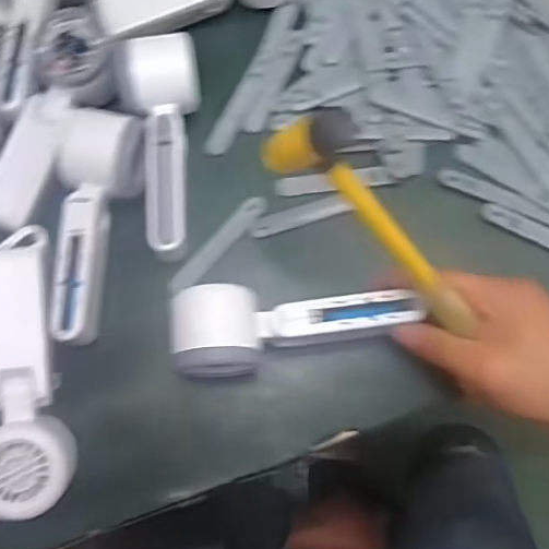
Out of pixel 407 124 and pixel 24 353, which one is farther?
pixel 407 124

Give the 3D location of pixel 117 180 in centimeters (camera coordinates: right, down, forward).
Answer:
(-11.3, -6.7, 45.0)

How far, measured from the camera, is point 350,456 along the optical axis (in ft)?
3.592

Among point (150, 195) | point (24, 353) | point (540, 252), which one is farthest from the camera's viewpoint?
point (540, 252)

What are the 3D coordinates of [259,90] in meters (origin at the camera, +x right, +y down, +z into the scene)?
(-0.013, -0.143, 0.498)

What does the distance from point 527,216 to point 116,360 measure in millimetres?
317

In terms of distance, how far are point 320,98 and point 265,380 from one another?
0.716ft

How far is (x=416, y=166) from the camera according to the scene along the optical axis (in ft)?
1.591

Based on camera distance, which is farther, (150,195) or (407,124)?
(407,124)

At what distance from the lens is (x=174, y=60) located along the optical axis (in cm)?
45.4

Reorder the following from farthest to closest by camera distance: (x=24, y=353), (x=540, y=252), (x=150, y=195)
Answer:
(x=540, y=252) > (x=150, y=195) > (x=24, y=353)

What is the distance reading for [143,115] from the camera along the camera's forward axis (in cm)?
45.4

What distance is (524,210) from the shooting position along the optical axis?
48.4 cm

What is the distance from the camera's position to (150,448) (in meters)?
0.440

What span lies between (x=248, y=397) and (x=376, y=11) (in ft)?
1.047

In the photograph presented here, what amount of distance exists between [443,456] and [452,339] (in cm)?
47.0

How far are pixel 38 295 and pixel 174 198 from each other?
0.366 ft

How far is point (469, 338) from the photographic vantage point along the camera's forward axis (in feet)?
1.322

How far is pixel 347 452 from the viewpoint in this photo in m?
1.097

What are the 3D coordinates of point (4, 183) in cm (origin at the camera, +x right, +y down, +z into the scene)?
(-19.8, -6.6, 45.7)

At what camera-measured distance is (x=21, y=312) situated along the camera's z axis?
0.393 meters

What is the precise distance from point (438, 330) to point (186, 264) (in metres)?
0.180
